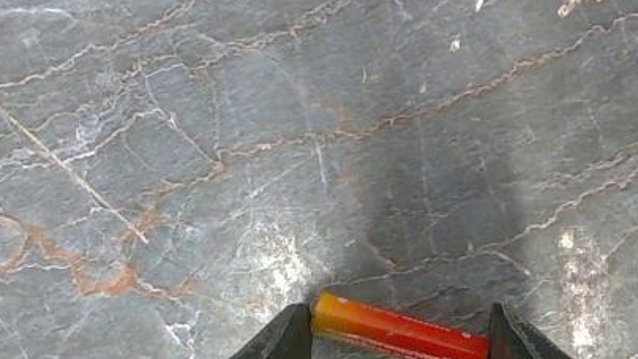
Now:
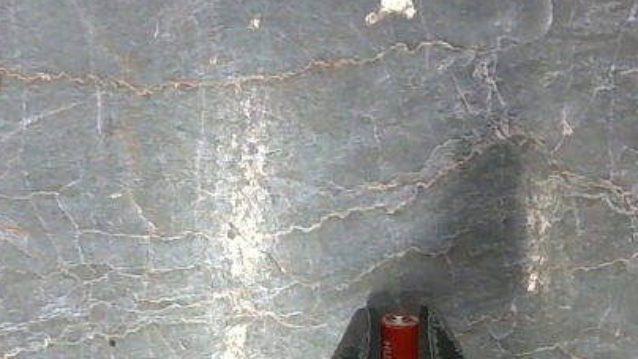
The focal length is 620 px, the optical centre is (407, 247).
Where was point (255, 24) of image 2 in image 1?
[456, 45]
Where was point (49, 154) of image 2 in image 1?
[279, 219]
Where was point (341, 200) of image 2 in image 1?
[572, 187]
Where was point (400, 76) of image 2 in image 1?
[602, 55]
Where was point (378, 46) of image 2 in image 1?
[575, 34]
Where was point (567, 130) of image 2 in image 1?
out of view
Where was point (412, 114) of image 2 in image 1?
[622, 87]
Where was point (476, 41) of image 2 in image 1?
out of view
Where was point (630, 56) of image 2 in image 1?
out of view
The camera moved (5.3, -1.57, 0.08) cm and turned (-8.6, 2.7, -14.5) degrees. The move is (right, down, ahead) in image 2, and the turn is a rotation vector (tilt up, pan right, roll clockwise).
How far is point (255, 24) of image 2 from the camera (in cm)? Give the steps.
In image 1: (456, 45)
Lens distortion: small
Without the rotation = (456, 45) rotated by (8.6, -2.7, 14.5) degrees = (493, -45)
Disparity in x = 493 - 255 = 238 px
Pixels from centre = 493 - 407 = 86 px
Depth = (focal length · move right - pixels from centre · move ahead) / disparity = (620 · 5.3 - 86 · 0.08) / 238 = (3286 - 6.88) / 238 = 3279.12 / 238 = 13.8 cm
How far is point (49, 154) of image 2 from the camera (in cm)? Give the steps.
In image 1: (279, 219)
Lens distortion: small
Without the rotation = (279, 219) rotated by (8.6, -2.7, 14.5) degrees = (269, 88)
Disparity in x = 269 - 49 = 220 px
Pixels from centre = 269 - 407 = -138 px
Depth = (focal length · move right - pixels from centre · move ahead) / disparity = (620 · 5.3 - (-138) · 0.08) / 220 = (3286 - (-11.04)) / 220 = 3297.04 / 220 = 15.0 cm
